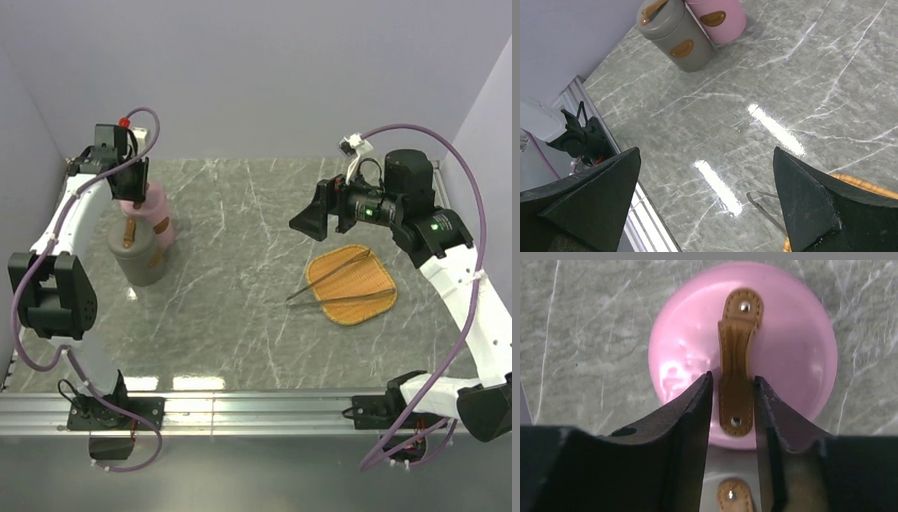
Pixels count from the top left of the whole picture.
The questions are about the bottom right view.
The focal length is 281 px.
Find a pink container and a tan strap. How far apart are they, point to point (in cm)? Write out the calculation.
Pink container: pixel (796, 353), depth ≈ 14.9 cm
Tan strap: pixel (739, 339), depth ≈ 13.9 cm
Offset across the image ≈ 3.1 cm
Depth offset = 14.9 − 13.9 = 1.0 cm
Straight-line distance = √(offset across the image² + depth offset²) = √(3.1² + 1.0²) = 3.3 cm
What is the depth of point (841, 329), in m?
0.306
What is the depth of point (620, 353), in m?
0.324
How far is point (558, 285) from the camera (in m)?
0.314
